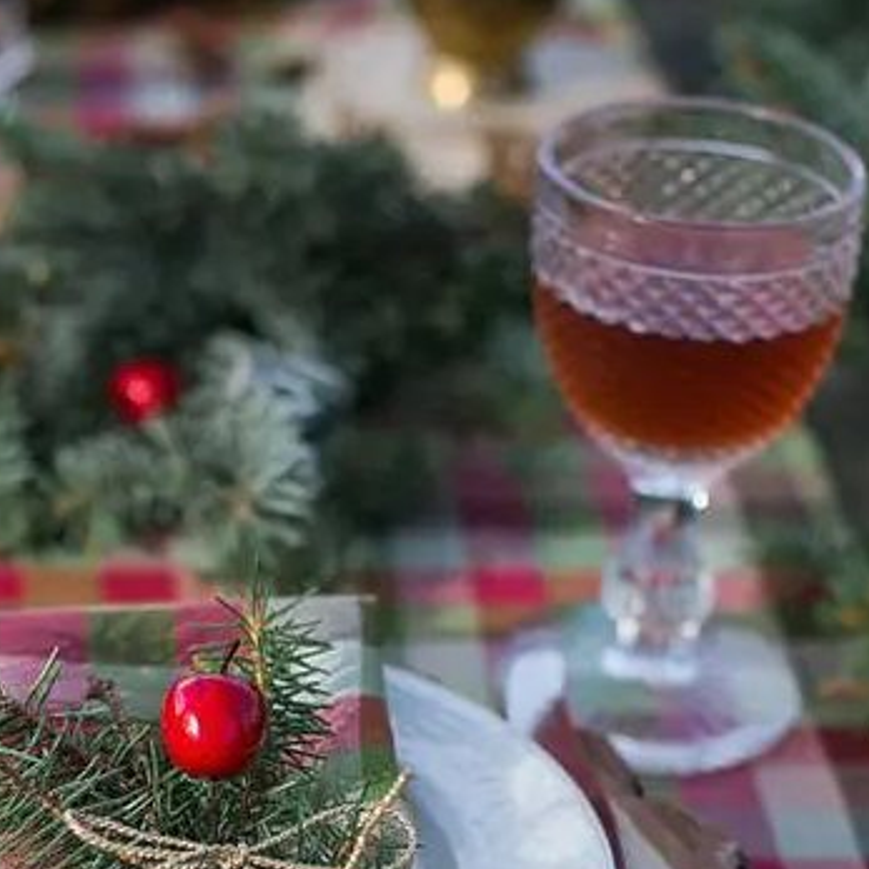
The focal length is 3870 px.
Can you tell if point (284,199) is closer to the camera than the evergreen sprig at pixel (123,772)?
no
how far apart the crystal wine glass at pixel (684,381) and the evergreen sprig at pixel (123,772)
24.3 cm
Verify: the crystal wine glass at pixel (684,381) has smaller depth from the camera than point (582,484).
yes
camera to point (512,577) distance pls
116.6 cm
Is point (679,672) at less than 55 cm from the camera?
no
